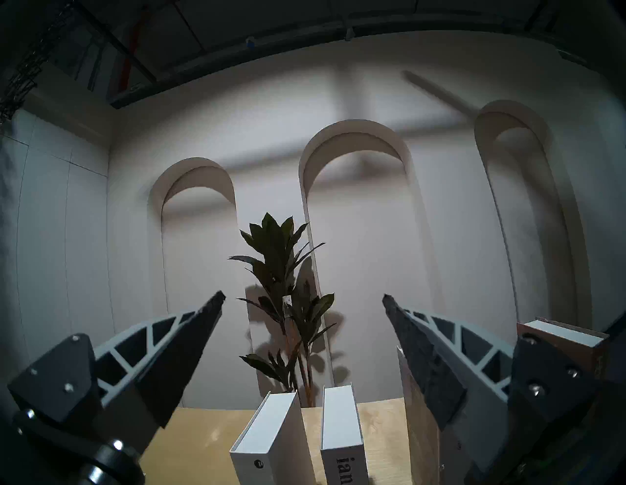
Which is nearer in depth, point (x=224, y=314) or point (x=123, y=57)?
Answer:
It looks like point (x=224, y=314) is nearer.
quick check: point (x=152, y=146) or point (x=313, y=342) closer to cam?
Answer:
The nearer one is point (x=313, y=342).
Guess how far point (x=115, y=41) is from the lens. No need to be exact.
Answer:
1.2 metres, roughly.
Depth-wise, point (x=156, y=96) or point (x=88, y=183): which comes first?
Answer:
Point (x=88, y=183), by the look of it.
